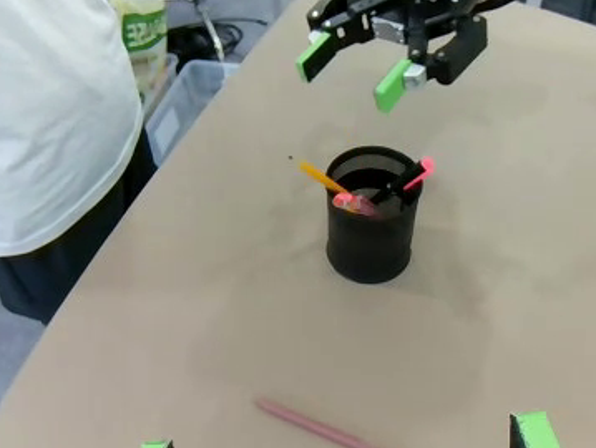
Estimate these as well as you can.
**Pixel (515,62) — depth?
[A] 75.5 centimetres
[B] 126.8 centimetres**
A

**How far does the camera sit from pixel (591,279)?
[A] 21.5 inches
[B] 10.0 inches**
A

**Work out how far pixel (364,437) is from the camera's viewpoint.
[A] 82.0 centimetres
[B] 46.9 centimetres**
B

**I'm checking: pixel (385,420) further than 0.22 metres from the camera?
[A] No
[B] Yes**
B

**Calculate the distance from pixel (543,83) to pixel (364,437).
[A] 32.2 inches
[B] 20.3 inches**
B

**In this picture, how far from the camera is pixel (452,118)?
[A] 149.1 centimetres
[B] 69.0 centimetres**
B

